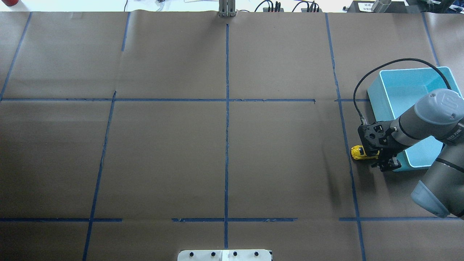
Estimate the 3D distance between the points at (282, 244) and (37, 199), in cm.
74.6
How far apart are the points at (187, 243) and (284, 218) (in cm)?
29.4
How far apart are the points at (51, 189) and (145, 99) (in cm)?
40.0
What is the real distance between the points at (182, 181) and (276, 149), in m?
0.317
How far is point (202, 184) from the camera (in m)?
0.793
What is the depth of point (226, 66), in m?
0.945
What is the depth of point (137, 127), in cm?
85.8
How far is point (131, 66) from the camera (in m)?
0.940
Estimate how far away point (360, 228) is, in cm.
75.3
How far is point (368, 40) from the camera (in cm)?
98.9
